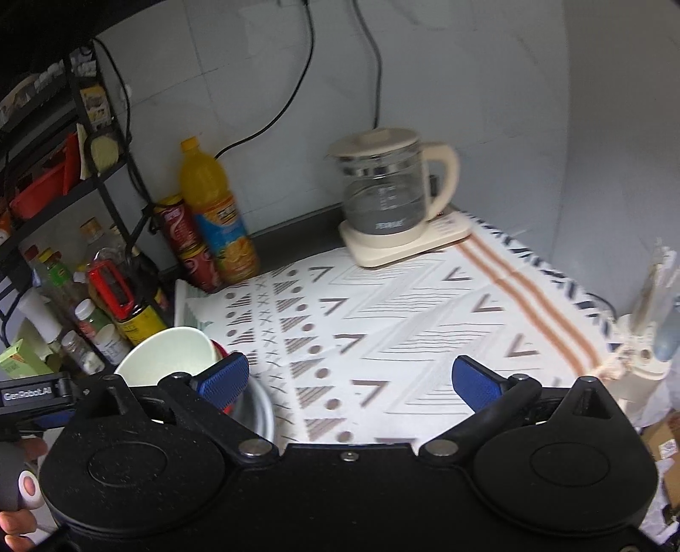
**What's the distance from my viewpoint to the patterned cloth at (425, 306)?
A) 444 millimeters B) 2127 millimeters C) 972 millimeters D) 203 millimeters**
A)

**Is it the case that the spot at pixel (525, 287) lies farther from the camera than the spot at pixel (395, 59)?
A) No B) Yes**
A)

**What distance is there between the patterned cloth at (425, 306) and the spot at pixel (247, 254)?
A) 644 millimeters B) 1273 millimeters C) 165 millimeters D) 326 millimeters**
D)

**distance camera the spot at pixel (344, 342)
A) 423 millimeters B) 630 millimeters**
A)

